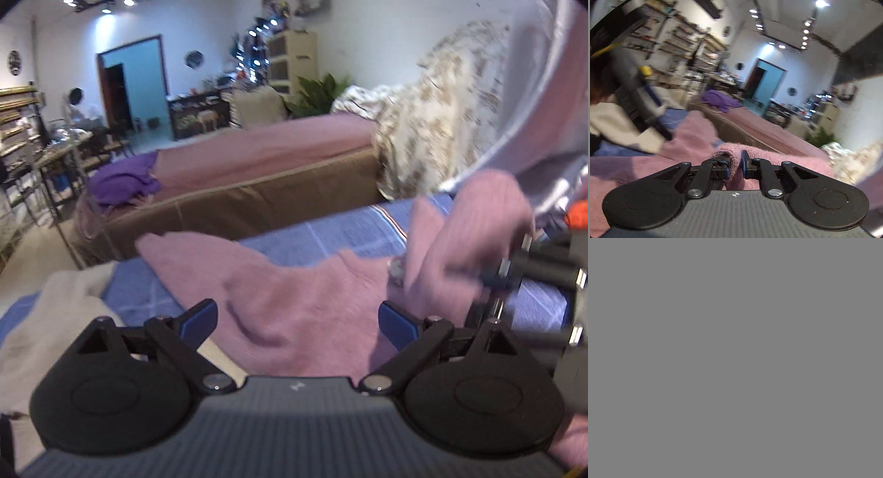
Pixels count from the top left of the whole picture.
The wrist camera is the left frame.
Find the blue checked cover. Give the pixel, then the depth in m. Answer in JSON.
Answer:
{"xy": [323, 235], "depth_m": 0.530}

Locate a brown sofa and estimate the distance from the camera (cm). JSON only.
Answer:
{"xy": [239, 199], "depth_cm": 89.4}

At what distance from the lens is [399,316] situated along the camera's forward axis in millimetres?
113

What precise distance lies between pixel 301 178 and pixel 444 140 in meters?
0.55

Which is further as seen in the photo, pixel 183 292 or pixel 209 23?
pixel 209 23

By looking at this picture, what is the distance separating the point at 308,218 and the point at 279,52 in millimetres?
2105

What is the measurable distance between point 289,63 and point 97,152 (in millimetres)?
2653

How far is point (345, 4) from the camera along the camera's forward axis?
159.0 centimetres

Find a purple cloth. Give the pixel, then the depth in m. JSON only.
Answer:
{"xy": [122, 180], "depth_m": 0.778}

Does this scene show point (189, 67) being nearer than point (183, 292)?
No

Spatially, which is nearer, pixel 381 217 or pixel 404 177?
pixel 381 217

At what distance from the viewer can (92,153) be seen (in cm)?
266.0

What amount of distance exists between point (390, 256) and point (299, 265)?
0.16 metres

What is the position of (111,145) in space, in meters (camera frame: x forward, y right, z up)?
(3.012, -2.583, 1.287)

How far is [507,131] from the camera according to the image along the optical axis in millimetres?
388

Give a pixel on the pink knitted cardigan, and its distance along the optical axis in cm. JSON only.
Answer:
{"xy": [294, 294], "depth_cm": 36.9}

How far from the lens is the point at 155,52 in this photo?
3.51 metres

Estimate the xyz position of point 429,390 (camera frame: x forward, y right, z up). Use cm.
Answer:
(5.2, 3.1, -3.7)

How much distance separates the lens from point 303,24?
2.15 m

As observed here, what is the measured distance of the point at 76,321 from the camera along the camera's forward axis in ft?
0.99

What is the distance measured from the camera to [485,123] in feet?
2.25
